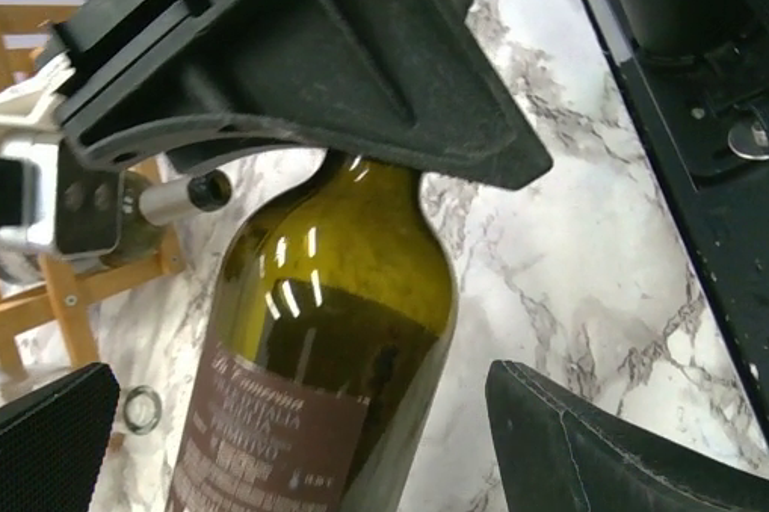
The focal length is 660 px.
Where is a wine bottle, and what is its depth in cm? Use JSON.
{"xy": [336, 292], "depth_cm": 17.4}
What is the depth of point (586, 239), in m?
0.345
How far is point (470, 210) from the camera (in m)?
0.403
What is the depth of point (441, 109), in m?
0.165
